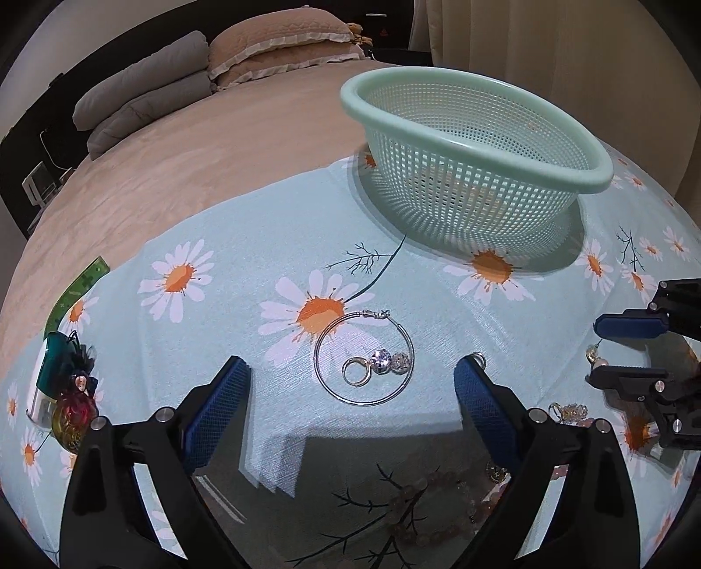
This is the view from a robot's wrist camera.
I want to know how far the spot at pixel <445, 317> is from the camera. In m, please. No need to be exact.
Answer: Close to 0.13 m.
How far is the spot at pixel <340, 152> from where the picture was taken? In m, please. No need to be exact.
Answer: 0.23 m or so.
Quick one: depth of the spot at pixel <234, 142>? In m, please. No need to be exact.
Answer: 0.28 m from the camera.
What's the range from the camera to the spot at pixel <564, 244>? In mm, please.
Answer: Somewhere near 154 mm.
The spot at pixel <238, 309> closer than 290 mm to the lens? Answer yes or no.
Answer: yes
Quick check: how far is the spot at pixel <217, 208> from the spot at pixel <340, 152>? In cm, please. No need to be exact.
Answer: Approximately 12 cm.
